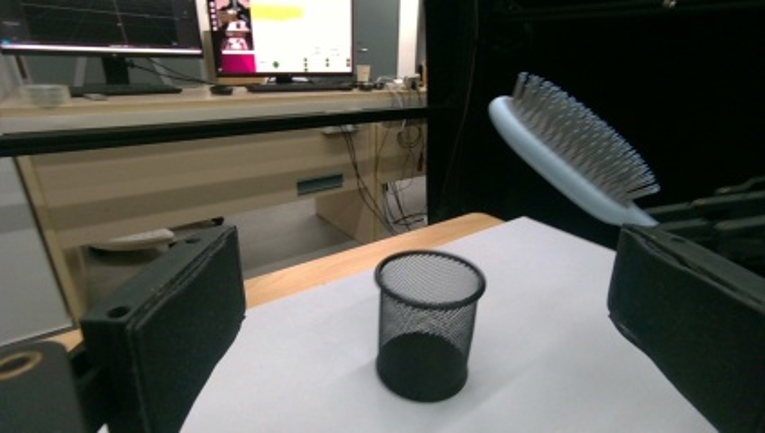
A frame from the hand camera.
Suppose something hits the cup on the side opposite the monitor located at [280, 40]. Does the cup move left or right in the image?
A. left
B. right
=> A.
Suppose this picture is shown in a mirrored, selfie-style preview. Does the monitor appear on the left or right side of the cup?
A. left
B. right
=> B.
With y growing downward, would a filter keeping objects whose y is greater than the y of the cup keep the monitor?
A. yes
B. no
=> B.
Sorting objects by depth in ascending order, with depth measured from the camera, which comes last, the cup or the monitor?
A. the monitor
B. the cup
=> A.
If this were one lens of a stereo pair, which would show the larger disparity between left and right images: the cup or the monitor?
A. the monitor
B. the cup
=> B.
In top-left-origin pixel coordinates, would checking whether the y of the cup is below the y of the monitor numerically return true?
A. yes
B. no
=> B.
